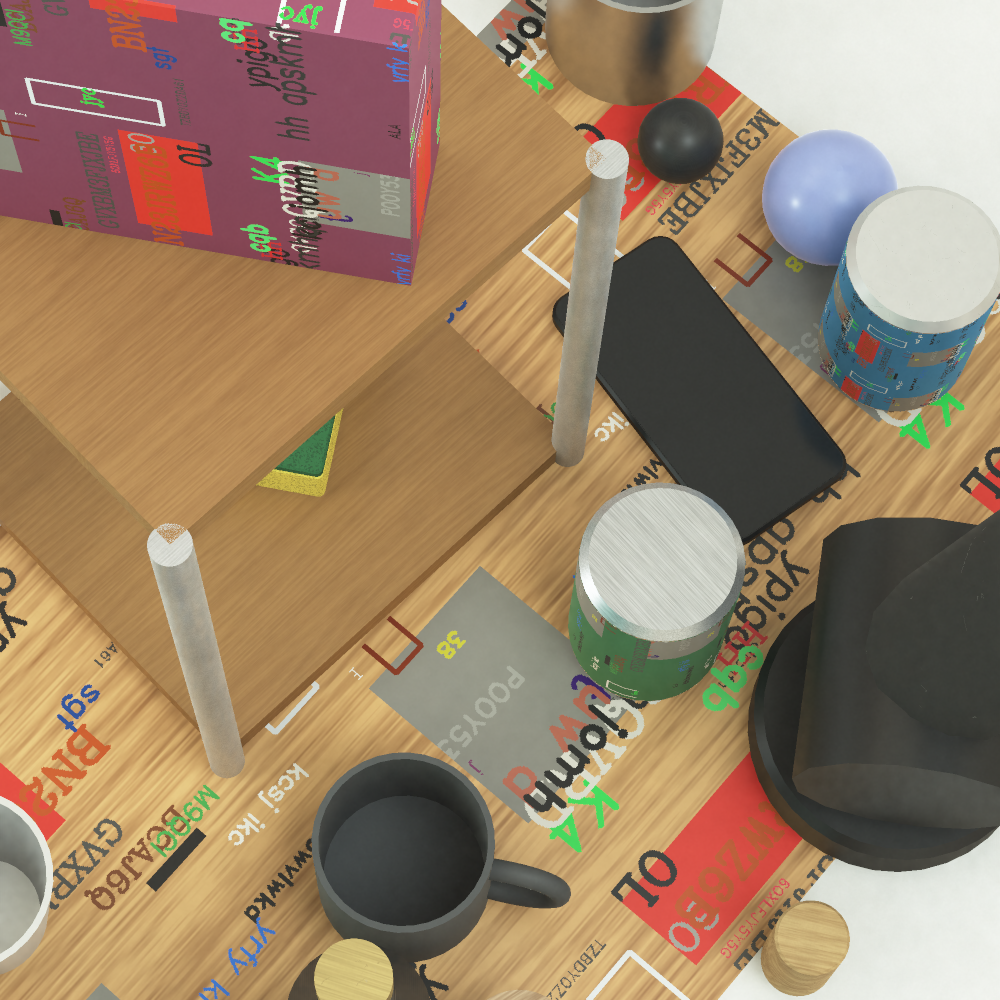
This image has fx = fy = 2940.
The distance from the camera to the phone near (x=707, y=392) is 143 cm.
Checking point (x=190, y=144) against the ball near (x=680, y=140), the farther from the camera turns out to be the ball near (x=680, y=140).
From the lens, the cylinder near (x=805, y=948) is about 130 cm away.
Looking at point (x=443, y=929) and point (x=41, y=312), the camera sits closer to point (x=41, y=312).
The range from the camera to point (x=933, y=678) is 120 cm.
